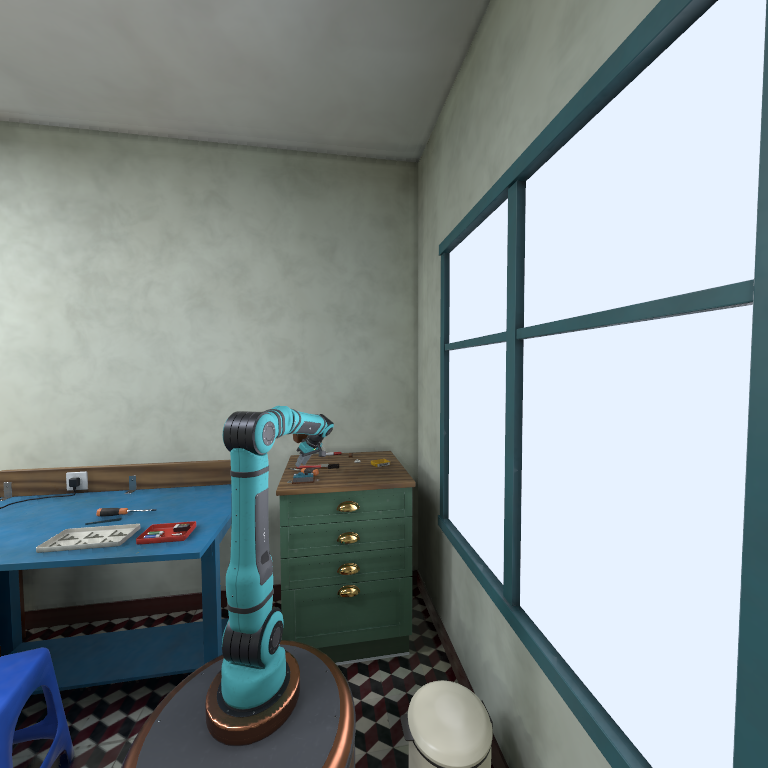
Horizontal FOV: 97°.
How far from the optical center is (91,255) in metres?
1.836

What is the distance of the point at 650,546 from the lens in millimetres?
605

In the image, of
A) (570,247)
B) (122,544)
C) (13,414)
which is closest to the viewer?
(570,247)

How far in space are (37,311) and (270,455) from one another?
1441mm

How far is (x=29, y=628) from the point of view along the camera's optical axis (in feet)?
6.084

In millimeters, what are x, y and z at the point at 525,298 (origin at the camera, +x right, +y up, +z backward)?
(407, 246, -975)

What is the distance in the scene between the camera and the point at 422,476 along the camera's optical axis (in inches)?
82.65

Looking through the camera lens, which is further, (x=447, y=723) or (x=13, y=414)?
(x=13, y=414)

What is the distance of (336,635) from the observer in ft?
5.080

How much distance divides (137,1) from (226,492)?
1.891m

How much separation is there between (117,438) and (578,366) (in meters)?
2.265

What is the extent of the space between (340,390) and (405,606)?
1184mm

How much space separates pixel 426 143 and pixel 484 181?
94.2 cm

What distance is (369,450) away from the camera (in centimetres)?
213.9

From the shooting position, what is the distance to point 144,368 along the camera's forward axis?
1.903 metres

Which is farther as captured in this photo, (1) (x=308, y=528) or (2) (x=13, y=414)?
(2) (x=13, y=414)

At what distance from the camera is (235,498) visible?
926 millimetres

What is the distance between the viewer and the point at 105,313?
1.859 m

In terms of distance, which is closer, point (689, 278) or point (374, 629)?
point (689, 278)

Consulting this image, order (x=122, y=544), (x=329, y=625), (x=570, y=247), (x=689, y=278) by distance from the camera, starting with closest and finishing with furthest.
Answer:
(x=689, y=278)
(x=570, y=247)
(x=122, y=544)
(x=329, y=625)

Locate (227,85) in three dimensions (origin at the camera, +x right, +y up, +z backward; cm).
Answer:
(-70.8, 135.1, -153.2)

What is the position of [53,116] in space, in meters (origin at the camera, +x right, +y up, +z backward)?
(-1.674, 1.355, -1.715)

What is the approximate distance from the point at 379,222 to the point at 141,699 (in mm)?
2639
